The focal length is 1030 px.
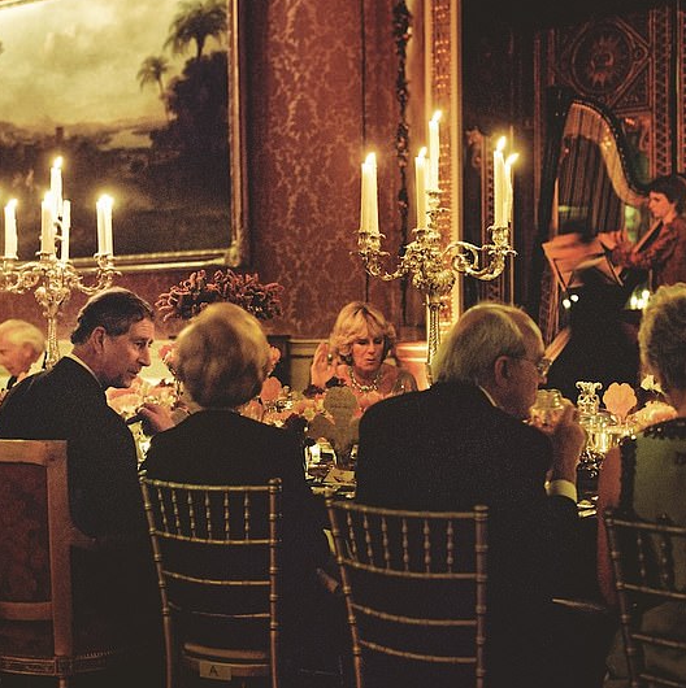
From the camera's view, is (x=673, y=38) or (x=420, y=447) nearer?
(x=420, y=447)

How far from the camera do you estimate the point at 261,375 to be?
2.60 metres

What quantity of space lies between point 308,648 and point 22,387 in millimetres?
1195

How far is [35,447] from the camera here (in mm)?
2611

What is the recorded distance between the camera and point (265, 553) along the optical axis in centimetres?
248

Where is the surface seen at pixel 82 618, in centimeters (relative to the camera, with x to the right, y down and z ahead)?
(-69, 72, 272)

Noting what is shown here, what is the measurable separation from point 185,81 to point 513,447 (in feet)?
16.0

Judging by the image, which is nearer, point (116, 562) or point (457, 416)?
point (457, 416)

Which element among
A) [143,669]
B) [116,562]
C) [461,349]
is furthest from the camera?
[143,669]

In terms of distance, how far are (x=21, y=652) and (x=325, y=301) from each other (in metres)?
3.47

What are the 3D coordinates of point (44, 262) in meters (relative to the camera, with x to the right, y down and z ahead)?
(-1.08, -0.29, 3.76)

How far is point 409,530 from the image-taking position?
2.05 metres

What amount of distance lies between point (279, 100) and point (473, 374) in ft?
13.6

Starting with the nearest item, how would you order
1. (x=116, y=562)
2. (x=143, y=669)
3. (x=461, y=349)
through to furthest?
(x=461, y=349) < (x=116, y=562) < (x=143, y=669)

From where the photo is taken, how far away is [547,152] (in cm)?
632

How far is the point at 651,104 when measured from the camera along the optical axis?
6176mm

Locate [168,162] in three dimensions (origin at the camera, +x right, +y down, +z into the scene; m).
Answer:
(-1.09, -1.13, 6.46)

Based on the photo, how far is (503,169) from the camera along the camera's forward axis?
317cm

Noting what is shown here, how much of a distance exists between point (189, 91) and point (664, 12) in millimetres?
2895

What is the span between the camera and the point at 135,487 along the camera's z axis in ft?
9.38

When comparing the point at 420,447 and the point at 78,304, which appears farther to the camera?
the point at 78,304

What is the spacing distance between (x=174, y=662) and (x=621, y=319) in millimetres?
4018

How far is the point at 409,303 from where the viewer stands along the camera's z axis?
558 cm
